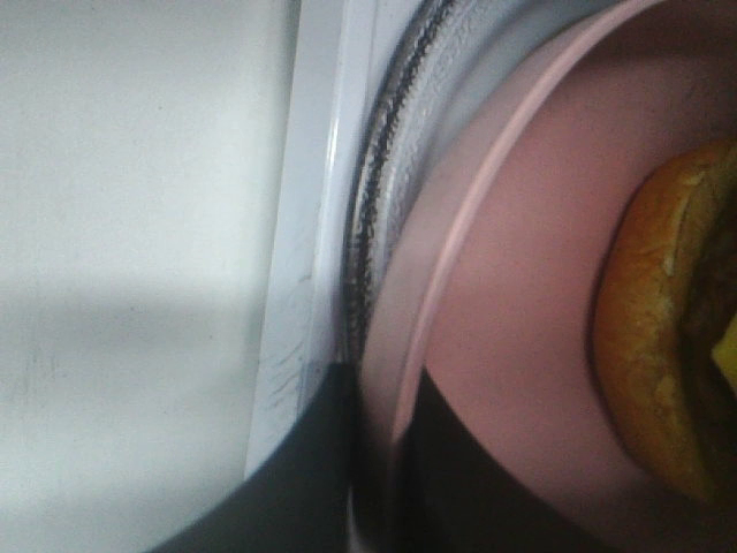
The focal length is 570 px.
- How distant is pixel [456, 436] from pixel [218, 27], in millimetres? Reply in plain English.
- Pixel [456, 436] lies at a distance from pixel [218, 27] of about 135 mm.
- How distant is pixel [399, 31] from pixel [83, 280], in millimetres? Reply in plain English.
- Pixel [399, 31] lies at a distance from pixel [83, 280] of about 103 mm.
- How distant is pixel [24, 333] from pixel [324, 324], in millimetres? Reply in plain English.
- Pixel [24, 333] lies at a distance from pixel [324, 324] of about 77 mm.
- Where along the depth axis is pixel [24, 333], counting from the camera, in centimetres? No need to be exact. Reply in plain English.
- Seen from the camera, pixel [24, 333] lies at a depth of 15 cm.
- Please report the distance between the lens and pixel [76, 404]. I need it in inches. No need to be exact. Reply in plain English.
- Seen from the camera, pixel [76, 404] lies at a depth of 6 in.
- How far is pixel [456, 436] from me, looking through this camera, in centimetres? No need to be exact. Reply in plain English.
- The camera is separated from pixel [456, 436] by 9 cm.
